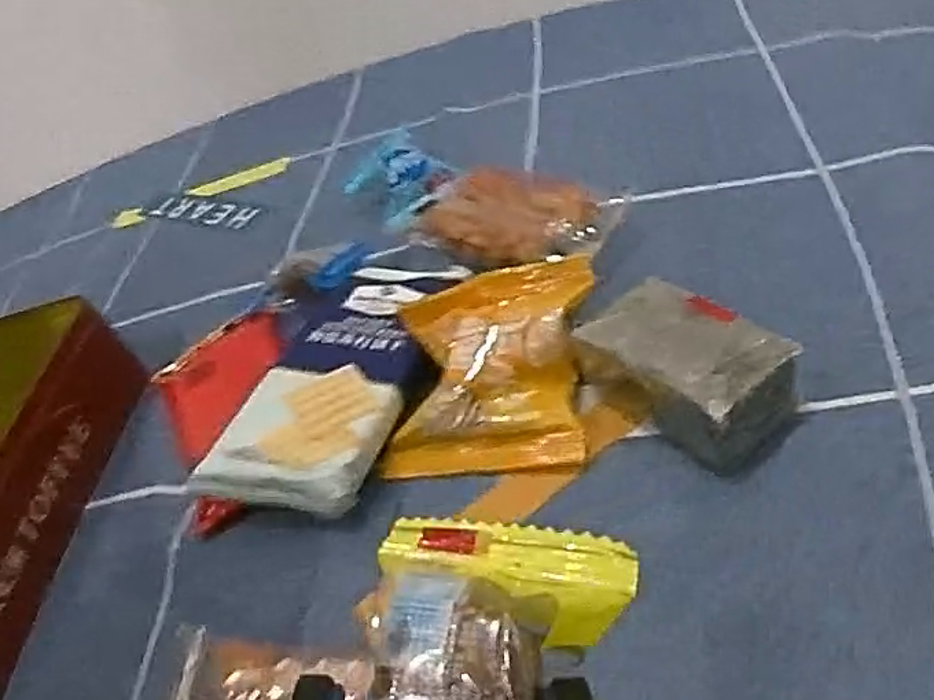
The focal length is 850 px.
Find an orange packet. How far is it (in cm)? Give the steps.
Pixel: (503, 402)
Opposite edges: (482, 473), (489, 272)
Apparent size = √((489 − 482)² + (473 − 272)²) = 201 px
Real size ≈ 6.7 cm
Depth = focal length × real size / apparent size = 850 × 6.7 / 201 = 28.3 cm
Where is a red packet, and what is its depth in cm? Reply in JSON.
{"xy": [213, 378], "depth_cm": 33.3}
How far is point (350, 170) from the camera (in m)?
0.44
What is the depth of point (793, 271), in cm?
27.1
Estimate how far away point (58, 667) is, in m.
0.28
